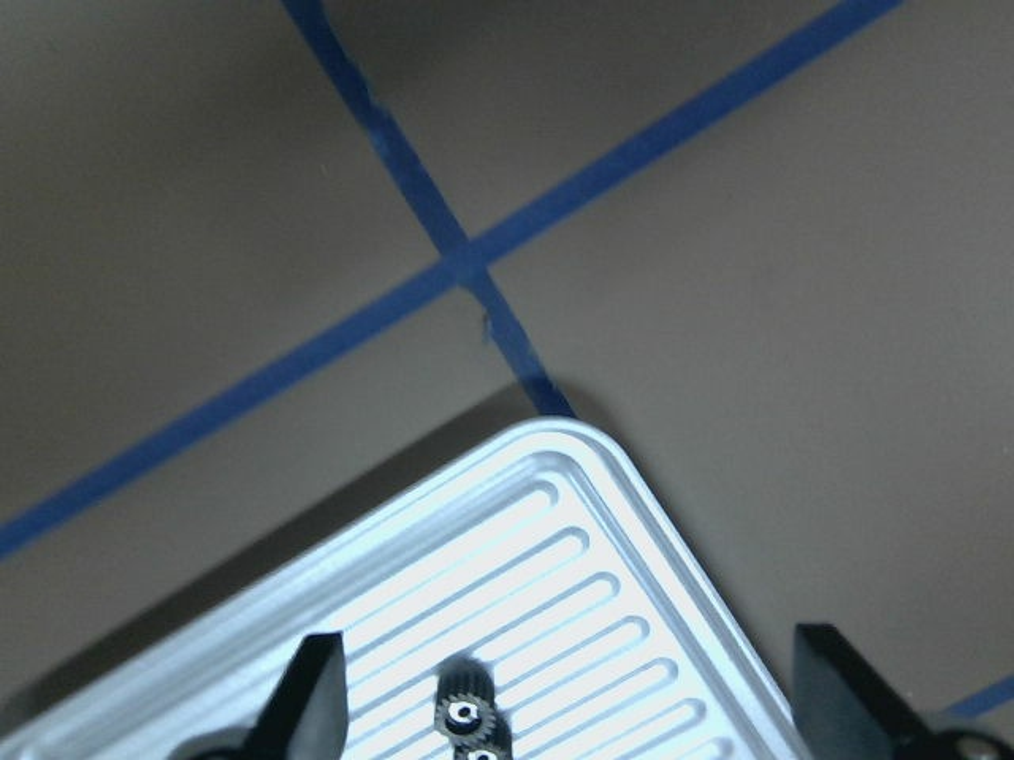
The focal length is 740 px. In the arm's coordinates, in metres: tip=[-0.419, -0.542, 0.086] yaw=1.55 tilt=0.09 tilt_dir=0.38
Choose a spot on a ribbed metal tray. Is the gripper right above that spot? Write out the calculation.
Ribbed metal tray: pixel (533, 558)
Where the gripper would land: (537, 503)
Offset right in the image ≈ -0.002 m
Offset up in the image ≈ -0.020 m
Image right, in the arm's axes = (cos(yaw), sin(yaw)) = (cos(1.55), sin(1.55)) = (0.021, 1.000)
Image up, in the arm's axes = (-sin(yaw), cos(yaw)) = (-1.000, 0.021)
Move = offset right * image right + offset up * image up = -0.002 * (0.021, 1.000) + (-0.020) * (-1.000, 0.021) = (0.020, -0.002) m
Target = tip + move = (-0.419, -0.542) + (0.020, -0.002) = (-0.399, -0.544) m
Length of the move = sqrt(0.020^2 + (-0.002)^2) = 0.02010 m
Lined up (within 0.02 m)? 0.02010 >= 0.02, so no
